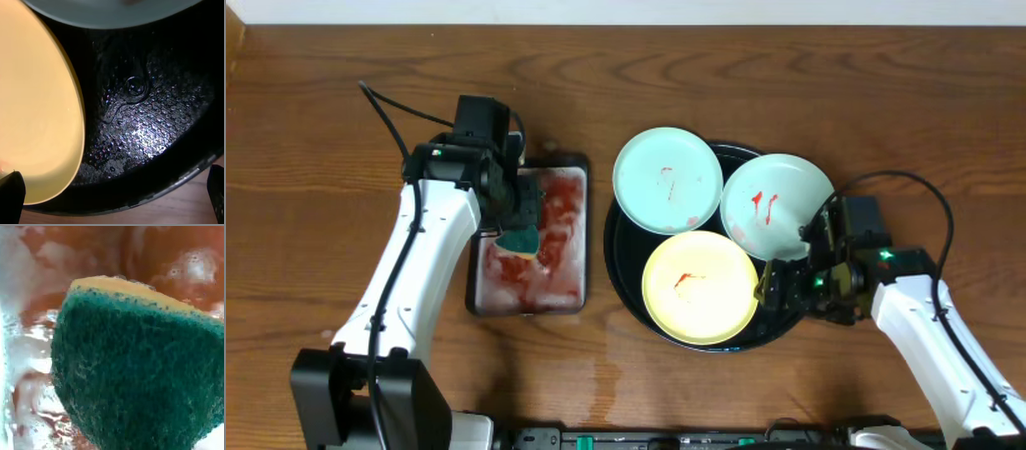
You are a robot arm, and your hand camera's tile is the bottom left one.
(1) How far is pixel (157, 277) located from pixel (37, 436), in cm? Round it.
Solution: 13
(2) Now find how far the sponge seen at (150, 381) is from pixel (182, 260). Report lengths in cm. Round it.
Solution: 14
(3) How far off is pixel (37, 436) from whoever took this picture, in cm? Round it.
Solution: 21
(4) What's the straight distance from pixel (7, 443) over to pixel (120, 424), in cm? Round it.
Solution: 17
